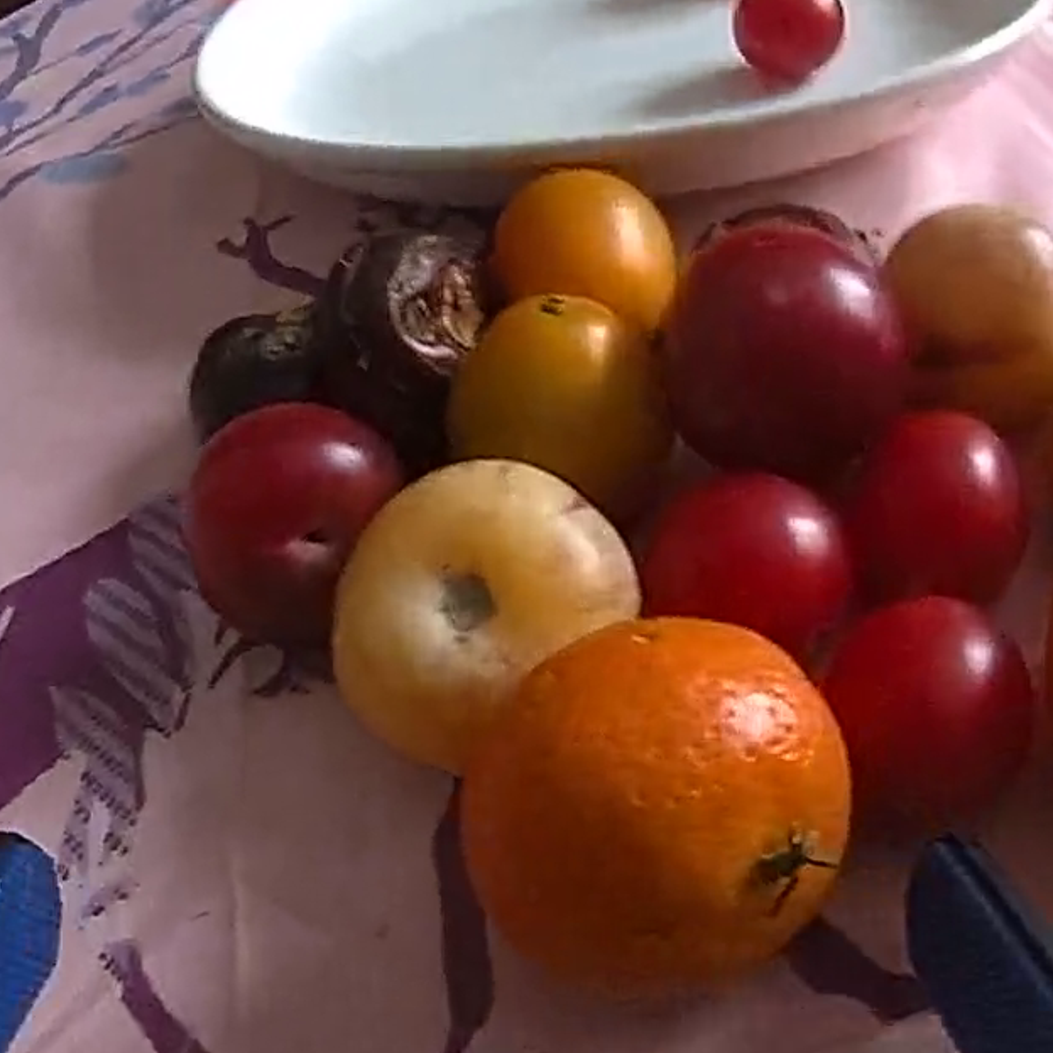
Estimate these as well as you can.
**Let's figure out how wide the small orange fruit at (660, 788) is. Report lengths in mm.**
43 mm

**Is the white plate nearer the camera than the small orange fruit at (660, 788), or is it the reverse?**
the small orange fruit

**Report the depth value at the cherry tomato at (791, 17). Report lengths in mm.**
228 mm

